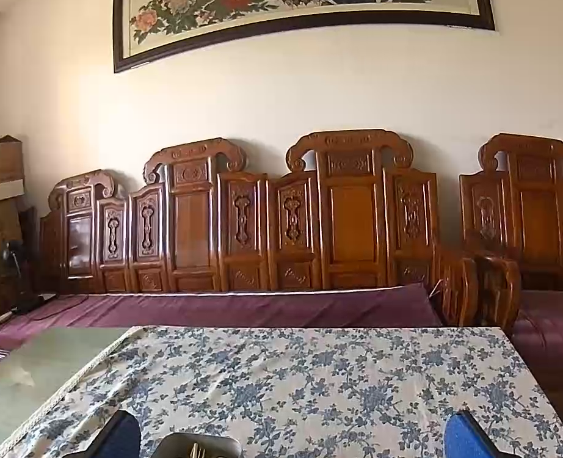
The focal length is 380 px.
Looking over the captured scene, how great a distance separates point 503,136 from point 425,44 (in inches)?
20.16

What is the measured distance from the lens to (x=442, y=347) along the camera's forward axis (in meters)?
0.73

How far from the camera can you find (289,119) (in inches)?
63.46

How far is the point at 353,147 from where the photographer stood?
1521 mm

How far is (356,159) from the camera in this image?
1526mm

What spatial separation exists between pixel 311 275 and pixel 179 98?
41.39 inches

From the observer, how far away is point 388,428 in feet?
1.65

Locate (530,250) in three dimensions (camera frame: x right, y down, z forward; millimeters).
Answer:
(1023, 35, 1316)

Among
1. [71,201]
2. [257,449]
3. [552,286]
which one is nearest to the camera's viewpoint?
[257,449]

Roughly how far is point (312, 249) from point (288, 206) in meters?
0.21

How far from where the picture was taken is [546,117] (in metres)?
1.32

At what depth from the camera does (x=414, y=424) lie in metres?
0.50

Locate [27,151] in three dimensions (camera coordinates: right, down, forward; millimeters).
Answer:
(-1593, -583, 1972)

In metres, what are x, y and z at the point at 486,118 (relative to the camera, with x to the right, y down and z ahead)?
(0.857, -0.520, 1.405)

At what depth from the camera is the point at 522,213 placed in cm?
133.9

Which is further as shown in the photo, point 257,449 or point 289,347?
point 289,347

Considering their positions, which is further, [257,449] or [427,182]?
[427,182]

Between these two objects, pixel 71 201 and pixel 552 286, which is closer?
pixel 552 286

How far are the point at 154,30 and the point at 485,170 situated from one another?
5.486 ft

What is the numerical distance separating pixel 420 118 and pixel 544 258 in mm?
781

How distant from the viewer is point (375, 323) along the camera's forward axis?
113.1cm

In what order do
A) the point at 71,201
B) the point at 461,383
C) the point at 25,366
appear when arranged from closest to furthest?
the point at 461,383
the point at 25,366
the point at 71,201

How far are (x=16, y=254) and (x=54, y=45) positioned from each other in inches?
50.81
